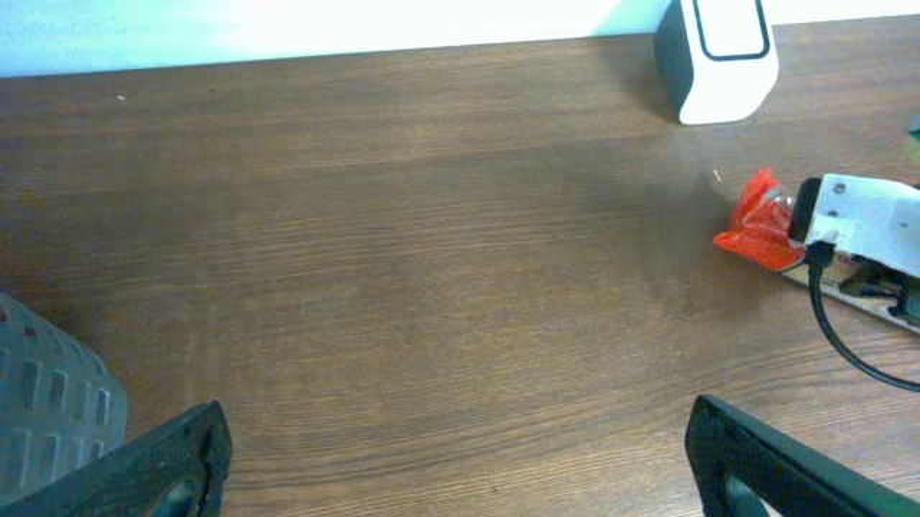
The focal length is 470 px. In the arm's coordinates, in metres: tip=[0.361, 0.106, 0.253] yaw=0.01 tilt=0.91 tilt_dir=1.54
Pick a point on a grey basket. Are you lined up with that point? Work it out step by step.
Grey basket: at (62, 395)
Going straight down, the gripper lands at: (441, 470)
Error right in the image ~ -0.215 m
Error up in the image ~ 0.033 m
Image right, in the arm's axes = (cos(yaw), sin(yaw)) = (cos(0.01), sin(0.01)) = (1.000, 0.010)
Image up, in the arm's axes = (-sin(yaw), cos(yaw)) = (-0.010, 1.000)
Move = error right * image right + error up * image up = -0.215 * (1.000, 0.010) + 0.033 * (-0.010, 1.000) = (-0.215, 0.031) m
Target = tip + move = (0.361, 0.106) + (-0.215, 0.031) = (0.146, 0.137) m
Length of the move = sqrt((-0.215)**2 + 0.031**2) = 0.217 m
Lined up (within 0.02 m)? 0.217 >= 0.02, so no
